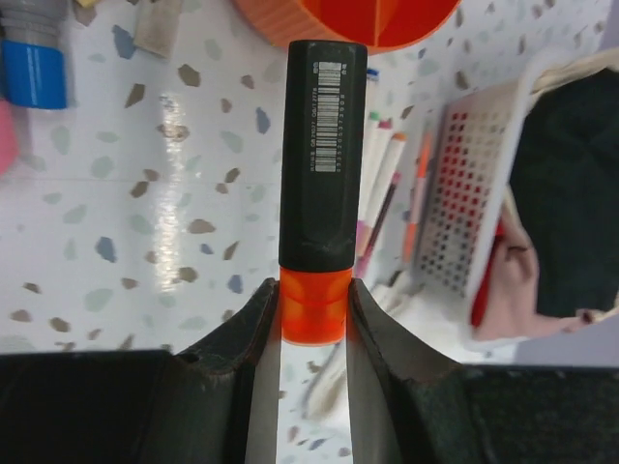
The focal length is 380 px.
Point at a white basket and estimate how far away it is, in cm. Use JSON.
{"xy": [482, 125], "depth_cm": 33.1}
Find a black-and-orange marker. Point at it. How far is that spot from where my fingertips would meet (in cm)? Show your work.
Where the fingertips would meet: at (313, 283), depth ≈ 14.9 cm
Black-and-orange marker: at (325, 86), depth ≈ 11.2 cm
Forward = object depth - fingertip depth = 11.2 - 14.9 = -3.7 cm
Right of the fingertips ≈ 0.4 cm
Down from the fingertips ≈ -6.2 cm
Straight-line distance = √(forward² + right² + down²) = √((-3.7)² + 0.4² + (-6.2)²) = 7.2 cm
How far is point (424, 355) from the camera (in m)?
0.075
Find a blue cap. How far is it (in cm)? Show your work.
Location: (33, 67)
Edge pixels: (34, 45), (34, 107)
Apparent size = 107 - 45 = 62 px
Real size ≈ 3.1 cm
Depth = focal length · real size / apparent size = 380 · 3.1 / 62 = 19.0 cm
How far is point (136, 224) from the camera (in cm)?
26.8
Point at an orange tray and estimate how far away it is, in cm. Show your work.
Location: (427, 14)
Edge pixels: (254, 26), (439, 26)
Apparent size = 439 - 254 = 185 px
Real size ≈ 11.8 cm
Depth = focal length · real size / apparent size = 380 · 11.8 / 185 = 24.2 cm
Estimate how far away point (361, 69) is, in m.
0.114
